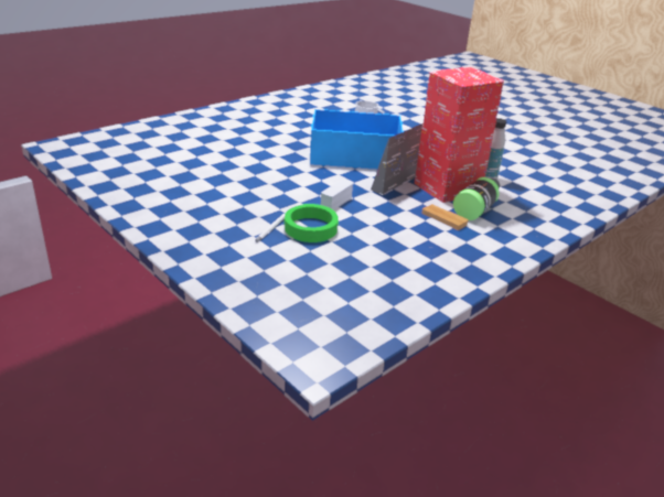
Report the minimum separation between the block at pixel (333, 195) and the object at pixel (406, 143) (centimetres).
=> 5.6 centimetres.
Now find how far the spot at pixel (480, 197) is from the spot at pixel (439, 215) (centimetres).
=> 8.3 centimetres.
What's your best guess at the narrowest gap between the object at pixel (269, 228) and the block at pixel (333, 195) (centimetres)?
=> 6.2 centimetres.
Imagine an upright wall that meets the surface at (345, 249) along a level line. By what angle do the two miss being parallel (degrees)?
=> 90°.
